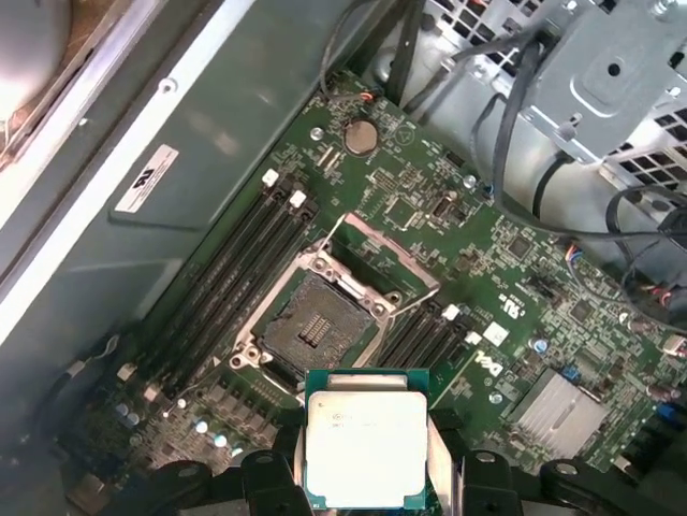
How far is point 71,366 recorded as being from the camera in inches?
9.04

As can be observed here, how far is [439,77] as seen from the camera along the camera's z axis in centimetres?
28.3

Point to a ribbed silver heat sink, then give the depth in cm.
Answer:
[558, 403], 26.9 cm

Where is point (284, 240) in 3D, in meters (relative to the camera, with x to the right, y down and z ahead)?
(-0.037, -0.014, 0.268)

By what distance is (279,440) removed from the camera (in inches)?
4.81

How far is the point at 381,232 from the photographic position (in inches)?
10.76

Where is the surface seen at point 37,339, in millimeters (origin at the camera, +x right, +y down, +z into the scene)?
(-125, 31, 172)

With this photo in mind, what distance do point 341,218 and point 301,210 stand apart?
0.026 metres

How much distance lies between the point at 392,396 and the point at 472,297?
0.147 metres

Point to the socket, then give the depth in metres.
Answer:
(317, 328), 0.273 metres

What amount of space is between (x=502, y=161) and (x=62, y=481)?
1.037 feet

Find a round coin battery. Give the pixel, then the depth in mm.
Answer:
(360, 134), 264 mm

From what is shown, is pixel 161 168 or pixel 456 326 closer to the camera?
pixel 161 168

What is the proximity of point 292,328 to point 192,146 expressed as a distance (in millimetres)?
135

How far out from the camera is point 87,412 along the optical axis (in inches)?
10.89

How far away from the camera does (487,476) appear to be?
9.6 centimetres

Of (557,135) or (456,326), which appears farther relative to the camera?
(456,326)

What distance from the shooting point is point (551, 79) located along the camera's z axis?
188 millimetres

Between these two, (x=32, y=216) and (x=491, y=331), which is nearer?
(x=32, y=216)

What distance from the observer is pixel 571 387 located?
0.270m
